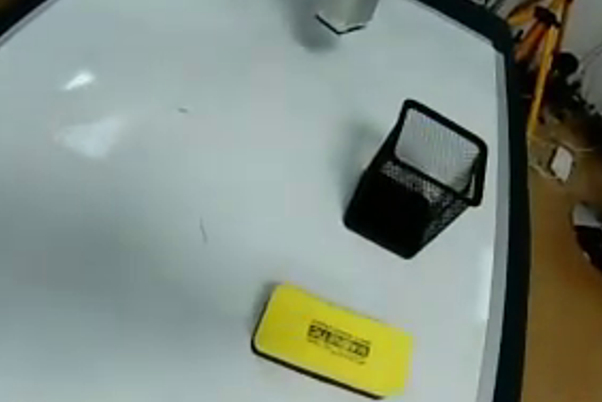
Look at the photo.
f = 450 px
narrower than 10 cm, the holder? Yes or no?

yes

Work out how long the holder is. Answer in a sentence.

In the real world, the longest dimension of the holder is about 11.8 cm.

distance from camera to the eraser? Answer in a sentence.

By my estimate, the eraser is 30.2 cm from the camera.

